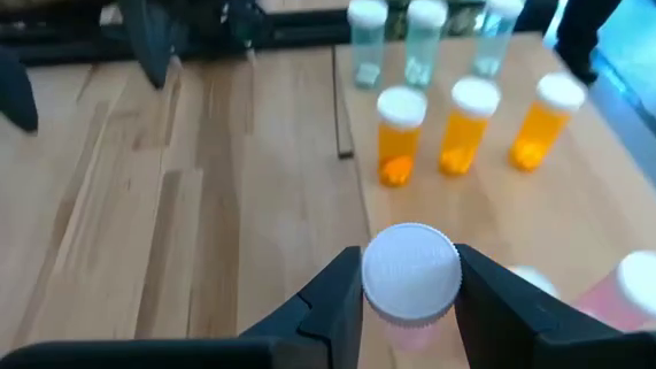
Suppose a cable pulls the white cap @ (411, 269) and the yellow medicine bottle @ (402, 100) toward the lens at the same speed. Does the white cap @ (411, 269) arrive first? yes
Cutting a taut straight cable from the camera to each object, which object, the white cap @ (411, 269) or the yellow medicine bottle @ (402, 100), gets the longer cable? the yellow medicine bottle
